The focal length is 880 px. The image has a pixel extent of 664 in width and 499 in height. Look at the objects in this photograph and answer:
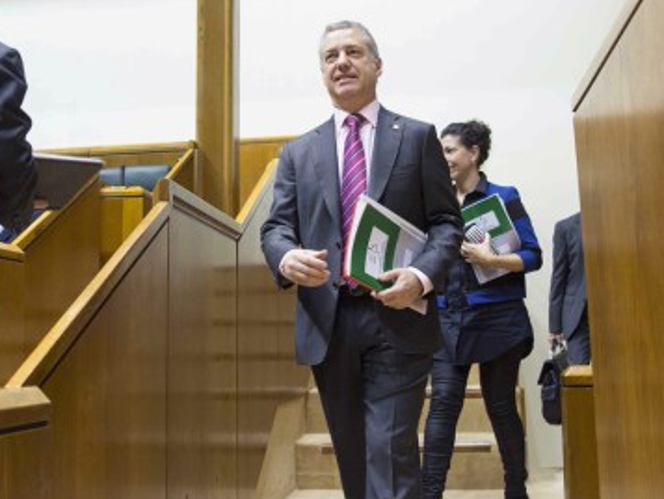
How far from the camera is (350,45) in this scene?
82.2 inches

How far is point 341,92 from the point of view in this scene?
2094 millimetres

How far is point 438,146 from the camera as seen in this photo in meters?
2.08

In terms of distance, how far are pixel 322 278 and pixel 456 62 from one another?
3421 mm

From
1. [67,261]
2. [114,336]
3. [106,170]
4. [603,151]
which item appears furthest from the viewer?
[106,170]

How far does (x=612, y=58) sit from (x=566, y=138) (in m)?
3.56

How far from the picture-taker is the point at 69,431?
1572 mm

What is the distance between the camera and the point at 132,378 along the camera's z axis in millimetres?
1887

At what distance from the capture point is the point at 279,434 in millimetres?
3224

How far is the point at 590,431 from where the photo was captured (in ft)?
7.26

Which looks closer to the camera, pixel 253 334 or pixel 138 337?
pixel 138 337

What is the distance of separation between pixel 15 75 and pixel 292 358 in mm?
2120

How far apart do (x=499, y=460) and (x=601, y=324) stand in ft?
6.10

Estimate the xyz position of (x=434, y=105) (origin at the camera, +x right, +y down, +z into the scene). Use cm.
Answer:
(58, -82, 501)

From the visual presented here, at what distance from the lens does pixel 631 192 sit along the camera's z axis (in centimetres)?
127

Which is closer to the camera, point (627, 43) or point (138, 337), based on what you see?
point (627, 43)

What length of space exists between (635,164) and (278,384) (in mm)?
2235

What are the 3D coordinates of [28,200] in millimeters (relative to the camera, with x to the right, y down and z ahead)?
(-578, -94, 1692)

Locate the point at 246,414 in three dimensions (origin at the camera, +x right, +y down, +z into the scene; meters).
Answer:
(-0.27, 0.53, 2.84)

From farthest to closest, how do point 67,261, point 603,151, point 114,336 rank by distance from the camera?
point 67,261
point 114,336
point 603,151

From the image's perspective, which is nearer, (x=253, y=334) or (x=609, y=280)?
(x=609, y=280)

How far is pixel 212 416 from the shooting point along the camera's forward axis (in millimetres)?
2489

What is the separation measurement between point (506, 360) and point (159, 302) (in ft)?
4.17
